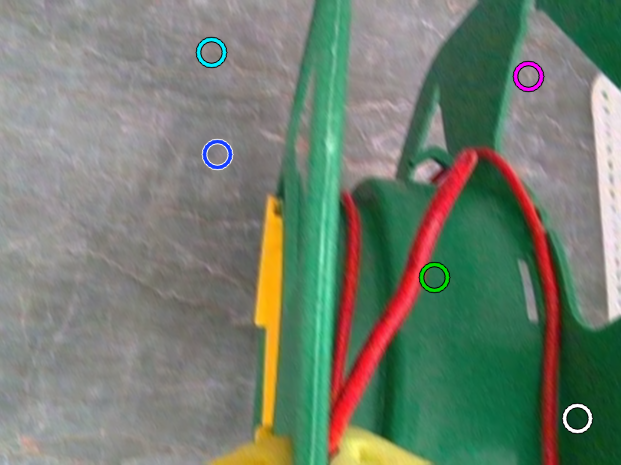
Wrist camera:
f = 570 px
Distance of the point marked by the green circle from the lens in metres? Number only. 0.126
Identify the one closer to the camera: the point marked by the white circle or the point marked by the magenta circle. point marked by the white circle
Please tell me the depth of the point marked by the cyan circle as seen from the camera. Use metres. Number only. 0.300
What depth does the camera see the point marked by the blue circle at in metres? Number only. 0.302
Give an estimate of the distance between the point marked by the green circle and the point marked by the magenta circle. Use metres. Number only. 0.287
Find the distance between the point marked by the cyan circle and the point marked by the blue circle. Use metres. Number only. 0.053
